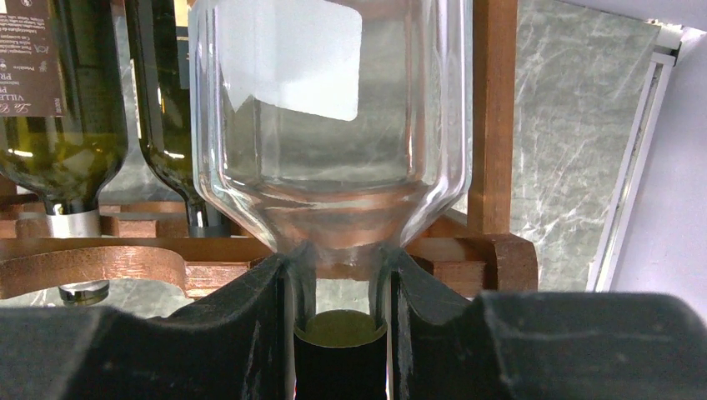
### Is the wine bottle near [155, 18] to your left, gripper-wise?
Yes.

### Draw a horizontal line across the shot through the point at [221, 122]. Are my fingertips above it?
No.

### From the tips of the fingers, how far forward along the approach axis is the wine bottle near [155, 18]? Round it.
Something like 12 cm.

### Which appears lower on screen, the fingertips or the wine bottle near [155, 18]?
In the photo, the fingertips appear lower than the wine bottle near [155, 18].

